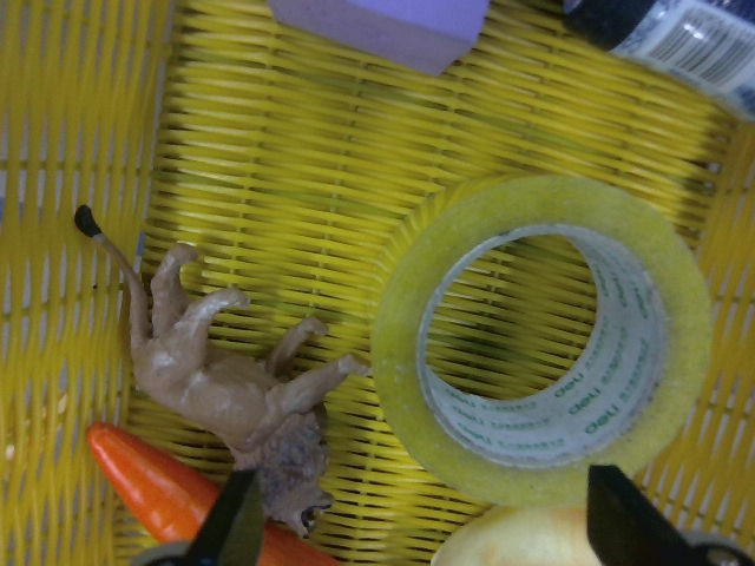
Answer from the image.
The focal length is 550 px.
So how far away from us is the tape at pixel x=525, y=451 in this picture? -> 7.5 in
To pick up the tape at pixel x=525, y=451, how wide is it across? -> 4.2 in
